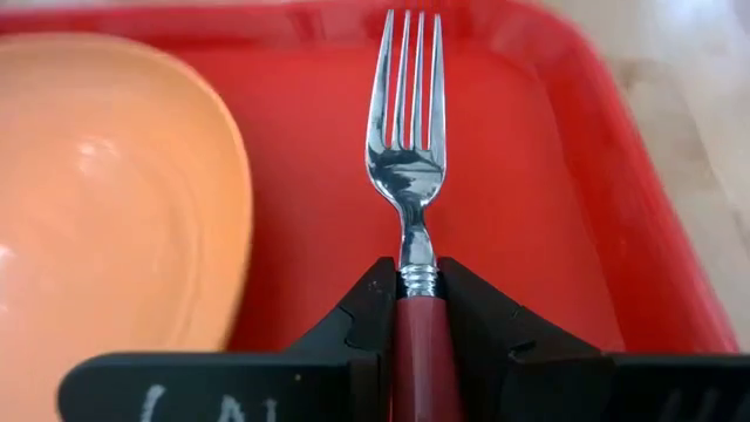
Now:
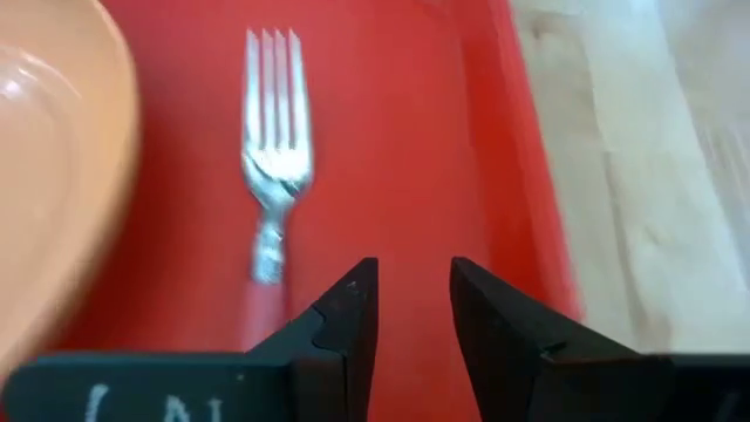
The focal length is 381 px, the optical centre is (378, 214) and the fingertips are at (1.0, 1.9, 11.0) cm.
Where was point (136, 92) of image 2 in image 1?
[248, 166]
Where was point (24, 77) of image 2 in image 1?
[129, 150]
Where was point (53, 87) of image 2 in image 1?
[156, 158]
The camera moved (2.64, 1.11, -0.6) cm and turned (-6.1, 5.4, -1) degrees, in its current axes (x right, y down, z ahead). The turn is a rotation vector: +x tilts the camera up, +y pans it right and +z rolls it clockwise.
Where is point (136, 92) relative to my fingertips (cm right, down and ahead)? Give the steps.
Match in image 1: (248, 166)
Lens distortion: small
Corrected for the turn = (248, 166) rotated by (6.1, -5.4, 1) degrees = (205, 119)
Shift in x = 205 - 136 = 69 px
Pixels from centre = 205 - 378 = -173 px
Depth = (focal length * move right - pixels from centre * move ahead) / shift = (381 * 2.64 - (-173) * (-0.6)) / 69 = (1005.84 - 103.8) / 69 = 902.04 / 69 = 13.1 cm
Right of the camera = (x - centre x) * depth / focal length = (136 - 378) * 13.1 / 381 = -8.3 cm
Down from the camera = (y - centre y) * depth / focal length = (92 - 214) * 13.1 / 381 = -4.2 cm
From the fingertips = (right, down, depth) - fingertips = (-8.3, -4.2, 13.1) - (1.0, 1.9, 11.0) = (-9.3, -6.1, 2.1) cm
Between the fingers? no
